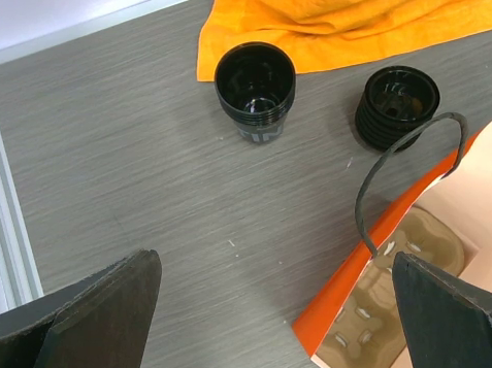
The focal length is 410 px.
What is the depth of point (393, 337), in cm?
47.1
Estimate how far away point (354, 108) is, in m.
0.57
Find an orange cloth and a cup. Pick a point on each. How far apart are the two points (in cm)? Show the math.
Orange cloth: pixel (335, 12), depth ≈ 52.1 cm
Cup: pixel (255, 74), depth ≈ 48.5 cm
Difference in the image plane ≈ 13.7 cm
Depth difference = 52.1 - 48.5 = 3.6 cm
Distance = √(difference in the image plane² + depth difference²) = √(13.7² + 3.6²) = 14.2 cm
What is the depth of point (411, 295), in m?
0.13
